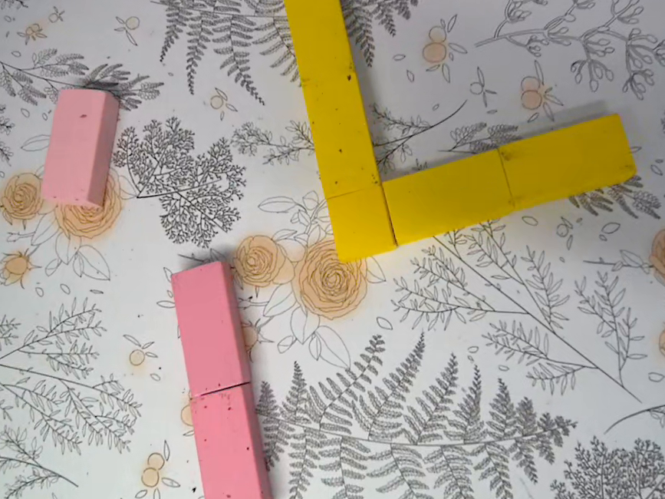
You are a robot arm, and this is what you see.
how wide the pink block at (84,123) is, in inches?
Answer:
1.3 in
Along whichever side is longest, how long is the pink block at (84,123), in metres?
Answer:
0.062 m
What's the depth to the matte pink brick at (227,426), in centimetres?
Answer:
26.0 cm
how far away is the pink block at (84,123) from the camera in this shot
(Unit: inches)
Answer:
11.5 in
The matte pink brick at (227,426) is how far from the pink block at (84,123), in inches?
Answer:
7.0 in
